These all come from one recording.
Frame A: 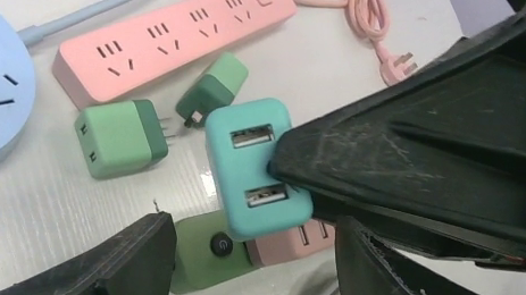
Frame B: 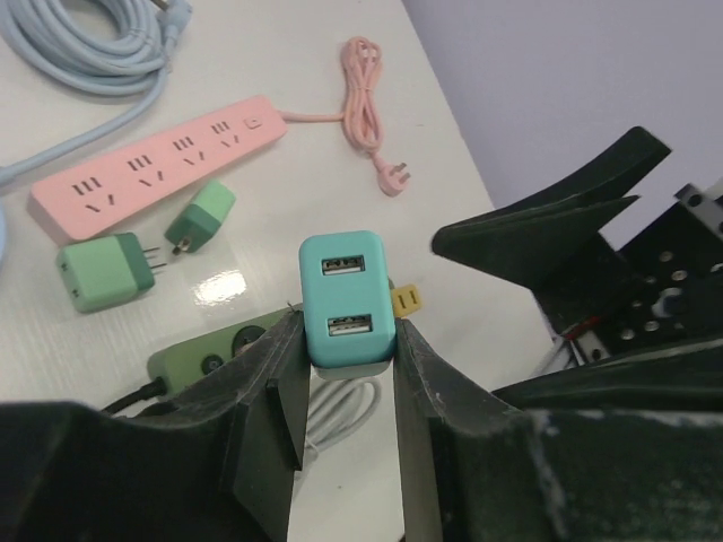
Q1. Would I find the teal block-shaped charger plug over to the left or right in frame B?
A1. left

